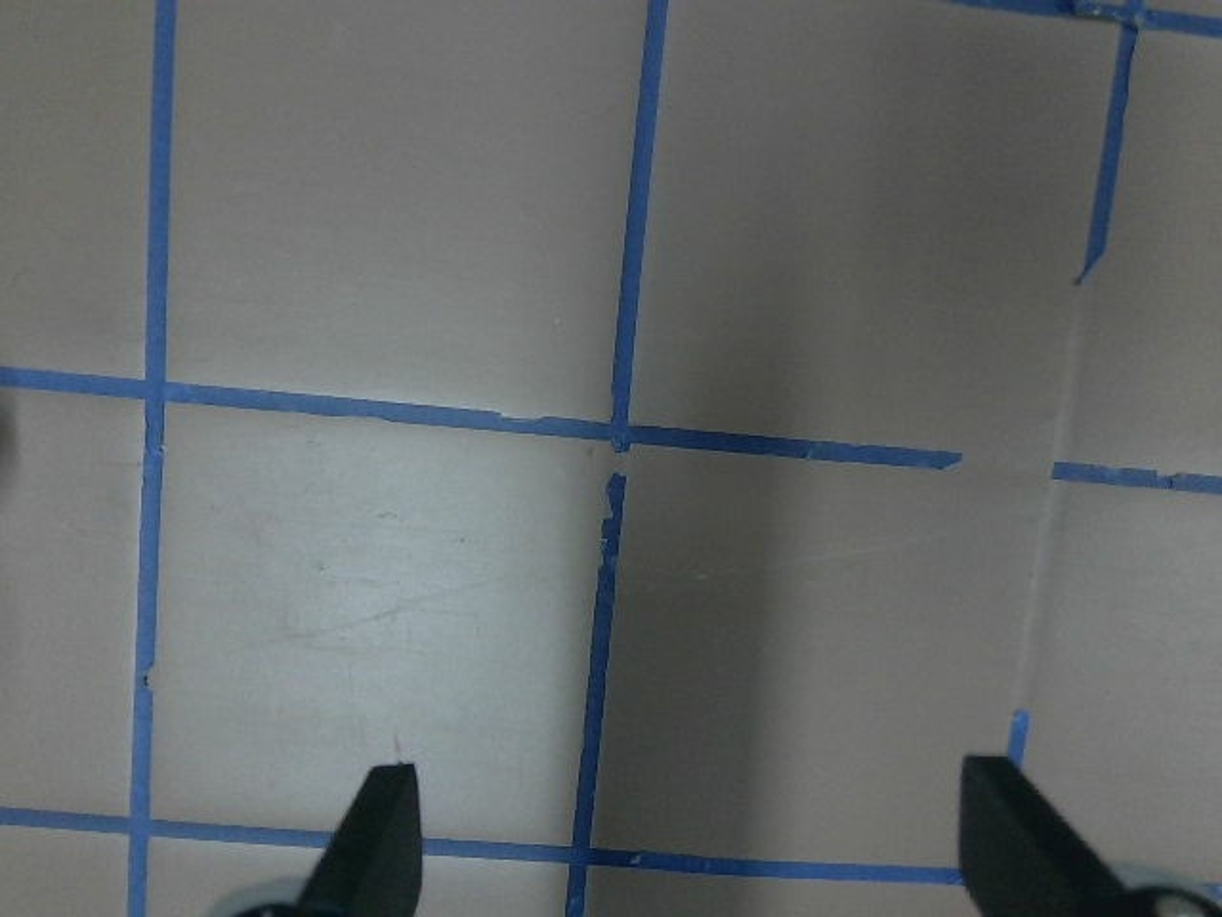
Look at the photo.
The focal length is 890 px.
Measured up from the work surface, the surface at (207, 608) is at 0.0 in.
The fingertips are 12.4 in off the work surface.
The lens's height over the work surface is 18.4 in.
